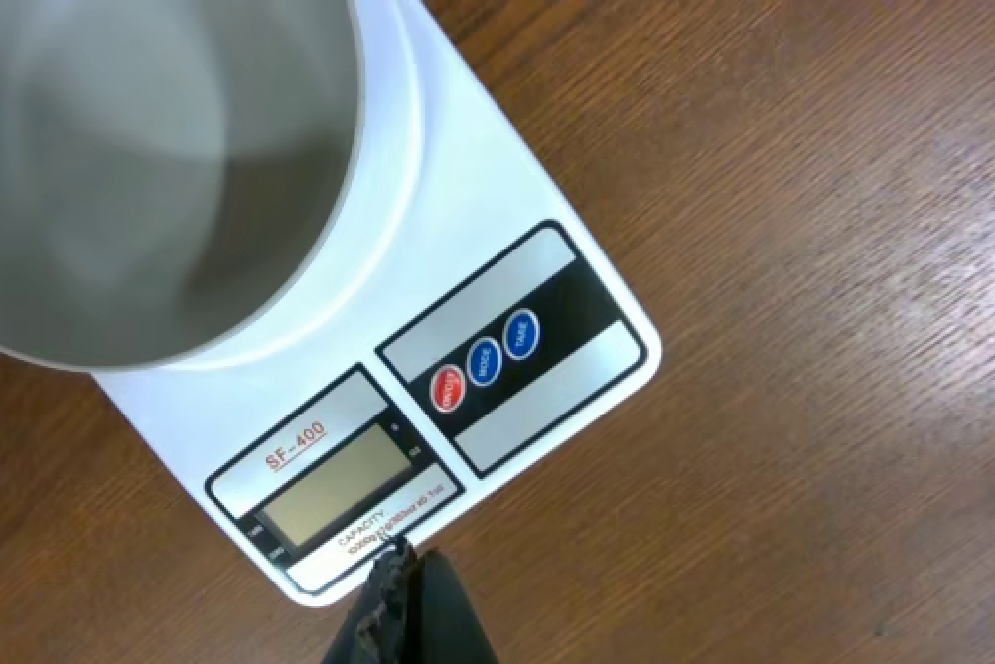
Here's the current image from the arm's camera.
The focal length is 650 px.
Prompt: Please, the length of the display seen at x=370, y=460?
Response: Roughly 50 mm.

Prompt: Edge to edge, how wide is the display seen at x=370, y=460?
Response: Around 17 mm, I'd say.

